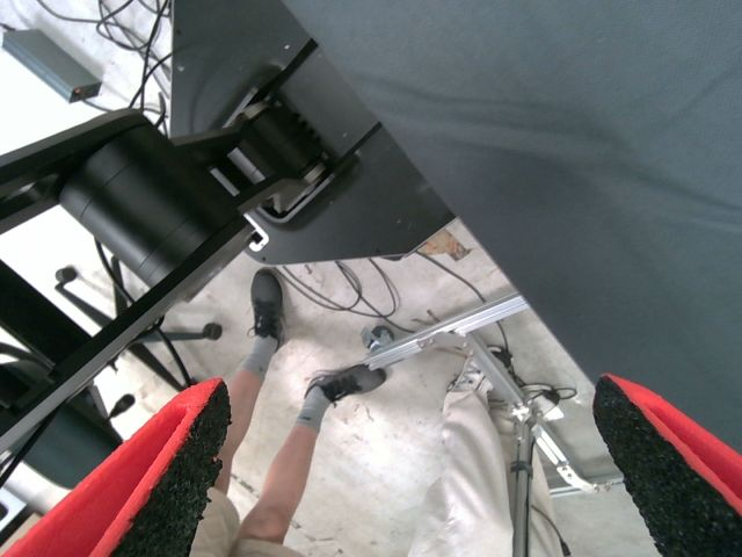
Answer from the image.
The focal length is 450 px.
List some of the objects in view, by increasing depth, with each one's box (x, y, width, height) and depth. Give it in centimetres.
- grey power adapter box: [2, 29, 99, 73], 117.0 cm
- aluminum frame stand: [364, 294, 259, 263], 125.6 cm
- caster wheel: [361, 325, 33, 27], 143.7 cm
- black shoe: [252, 268, 31, 78], 149.5 cm
- caster wheel: [203, 323, 20, 17], 170.3 cm
- caster wheel: [54, 266, 24, 18], 172.0 cm

